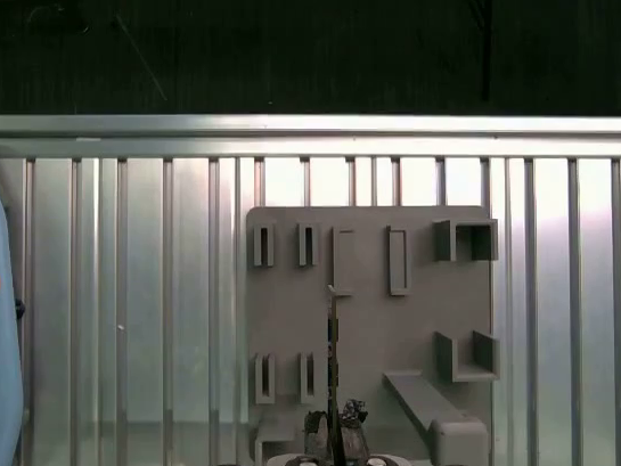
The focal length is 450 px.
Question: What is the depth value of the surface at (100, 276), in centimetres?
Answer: 38

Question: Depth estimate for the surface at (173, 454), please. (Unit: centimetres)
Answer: 38

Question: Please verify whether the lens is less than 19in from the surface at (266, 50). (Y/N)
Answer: N

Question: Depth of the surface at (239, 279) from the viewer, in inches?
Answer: 15

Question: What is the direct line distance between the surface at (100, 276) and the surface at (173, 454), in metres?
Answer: 0.17

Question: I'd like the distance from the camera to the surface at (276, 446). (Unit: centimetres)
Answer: 35

